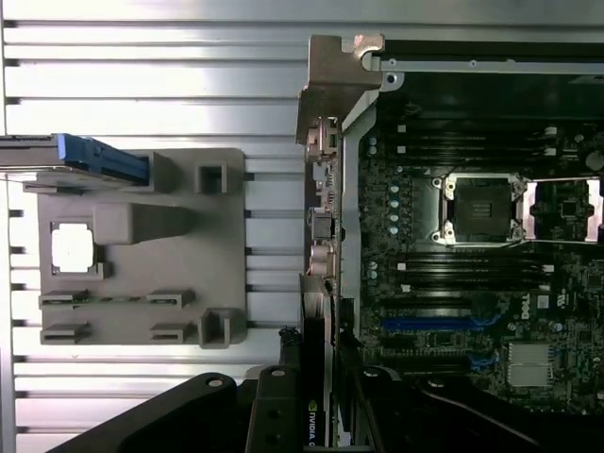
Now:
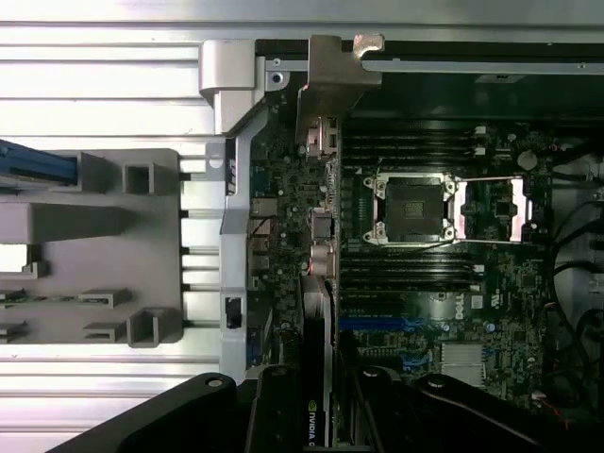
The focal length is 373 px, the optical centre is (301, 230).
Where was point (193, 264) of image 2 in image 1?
[257, 265]
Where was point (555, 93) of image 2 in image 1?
out of view
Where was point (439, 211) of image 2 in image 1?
[506, 212]
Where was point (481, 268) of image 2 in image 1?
[551, 268]
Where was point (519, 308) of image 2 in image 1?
[585, 307]
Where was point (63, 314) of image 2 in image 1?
[127, 315]
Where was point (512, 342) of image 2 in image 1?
[578, 341]
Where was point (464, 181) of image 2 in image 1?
[534, 182]
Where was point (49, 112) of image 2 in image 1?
[113, 112]
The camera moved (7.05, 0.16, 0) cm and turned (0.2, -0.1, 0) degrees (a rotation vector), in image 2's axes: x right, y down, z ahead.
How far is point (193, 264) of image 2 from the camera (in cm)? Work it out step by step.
In image 1: (257, 265)
Lens distortion: small
Corrected for the turn = (257, 265) rotated by (-0.2, 0.1, 0) degrees = (258, 266)
Shift in x = 258 - 193 = 65 px
Pixels from centre = 258 - 301 = -43 px
Depth = (focal length * move right - pixels from centre * move ahead) / shift = (373 * 7.05 - (-43) * 0) / 65 = (2629.65 - 0) / 65 = 2629.65 / 65 = 40.5 cm
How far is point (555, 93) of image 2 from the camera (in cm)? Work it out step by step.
In image 1: out of view, so can't triangulate
Depth by eye ~ 27.7 cm
